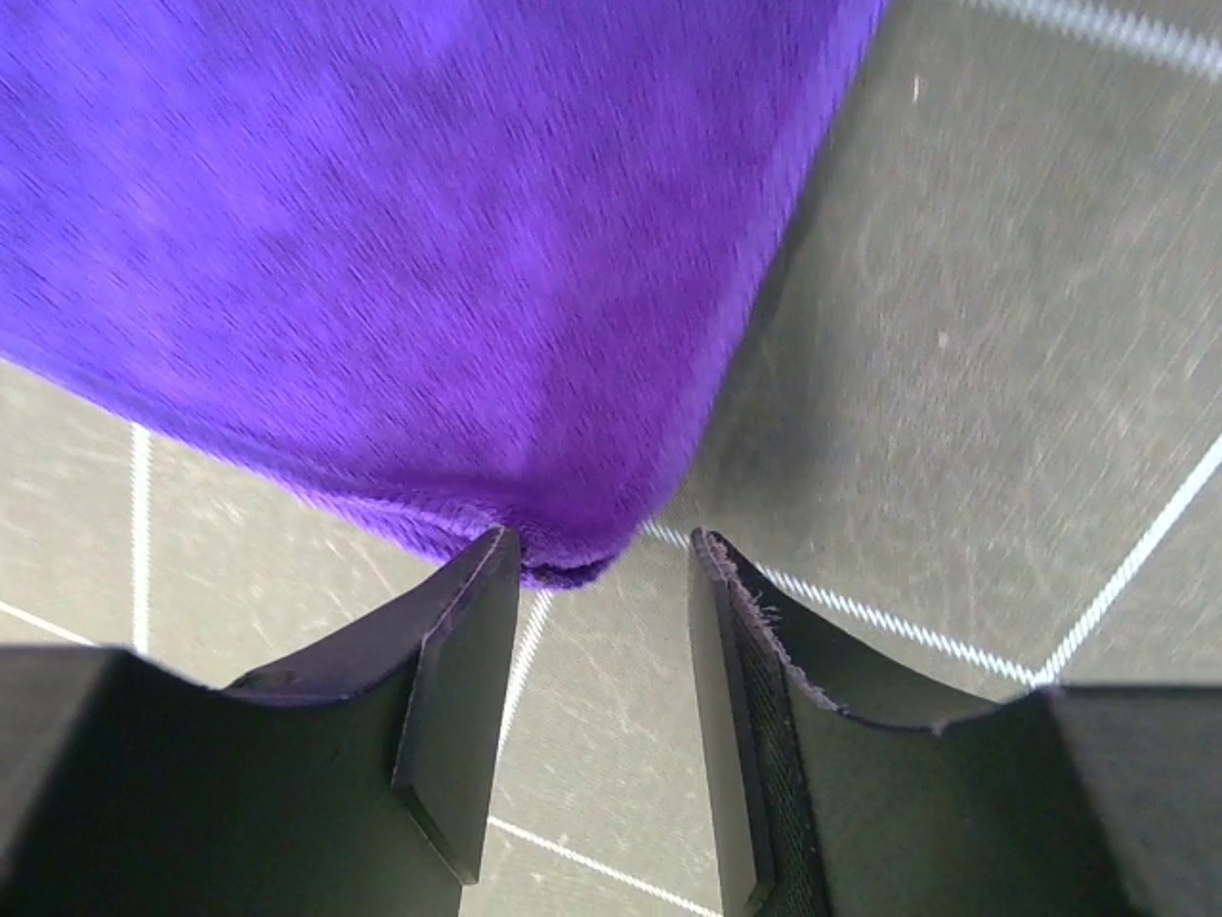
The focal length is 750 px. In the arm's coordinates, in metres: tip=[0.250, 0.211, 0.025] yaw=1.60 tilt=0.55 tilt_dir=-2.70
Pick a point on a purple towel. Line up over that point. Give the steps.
Purple towel: pixel (422, 258)
Spot straight below the gripper: (607, 534)
Gap right in the picture ≈ -0.035 m
Gap up in the picture ≈ 0.055 m
Picture right, in the arm's axes = (cos(yaw), sin(yaw)) = (cos(1.60), sin(1.60)) = (-0.029, 1.000)
Picture up, in the arm's axes = (-sin(yaw), cos(yaw)) = (-1.000, -0.029)
Move = gap right × picture right + gap up × picture up = -0.035 × (-0.029, 1.000) + 0.055 × (-1.000, -0.029) = (-0.054, -0.037) m
Goal = tip + move = (0.250, 0.211) + (-0.054, -0.037) = (0.196, 0.174) m
Length of the move = √((-0.054)² + (-0.037)²) = 0.065 m
Lined up before the move (within 0.02 m)? 0.065 ≥ 0.02, so no
